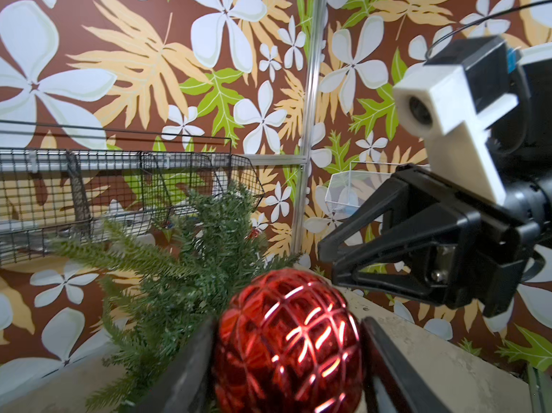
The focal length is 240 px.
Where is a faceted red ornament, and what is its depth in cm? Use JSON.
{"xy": [287, 349], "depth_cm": 6.8}
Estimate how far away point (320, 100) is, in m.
0.90
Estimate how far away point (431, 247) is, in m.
0.15
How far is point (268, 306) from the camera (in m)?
0.08
